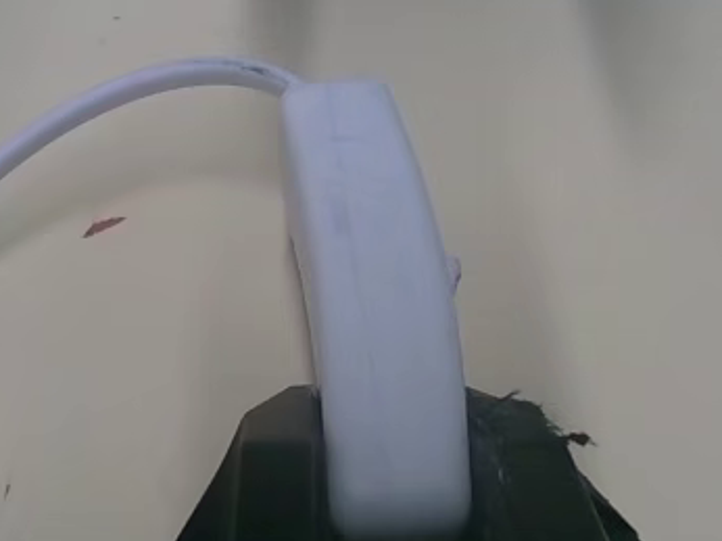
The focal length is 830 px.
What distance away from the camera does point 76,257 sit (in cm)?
13.2

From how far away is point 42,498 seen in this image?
109 millimetres

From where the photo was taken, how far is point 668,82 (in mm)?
147

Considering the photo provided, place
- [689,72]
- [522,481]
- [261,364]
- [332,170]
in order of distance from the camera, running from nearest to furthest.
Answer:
1. [522,481]
2. [332,170]
3. [261,364]
4. [689,72]

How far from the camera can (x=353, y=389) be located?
0.077 meters

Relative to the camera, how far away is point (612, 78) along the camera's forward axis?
0.149 metres

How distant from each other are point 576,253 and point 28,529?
0.289ft

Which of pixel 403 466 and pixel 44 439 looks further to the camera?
pixel 44 439

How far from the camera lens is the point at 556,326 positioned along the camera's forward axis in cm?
11.8

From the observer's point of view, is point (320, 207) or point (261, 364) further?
point (261, 364)

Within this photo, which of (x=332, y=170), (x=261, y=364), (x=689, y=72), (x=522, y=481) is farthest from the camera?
(x=689, y=72)

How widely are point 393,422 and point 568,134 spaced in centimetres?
8.2

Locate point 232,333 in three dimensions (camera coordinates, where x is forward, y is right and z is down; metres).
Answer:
(0.121, -0.019, 0.009)

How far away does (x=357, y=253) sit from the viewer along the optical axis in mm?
85

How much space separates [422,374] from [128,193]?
7.9 cm

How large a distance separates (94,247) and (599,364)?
0.080 m

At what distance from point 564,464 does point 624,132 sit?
83mm

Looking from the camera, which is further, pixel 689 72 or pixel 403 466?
pixel 689 72

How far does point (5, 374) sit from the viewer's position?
121 mm

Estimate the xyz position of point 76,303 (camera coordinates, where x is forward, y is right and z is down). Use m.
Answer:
(0.127, -0.045, 0.005)

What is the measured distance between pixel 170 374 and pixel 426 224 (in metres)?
0.050

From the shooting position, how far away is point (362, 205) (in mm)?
89

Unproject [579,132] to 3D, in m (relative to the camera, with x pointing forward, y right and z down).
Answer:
(0.142, 0.036, -0.023)
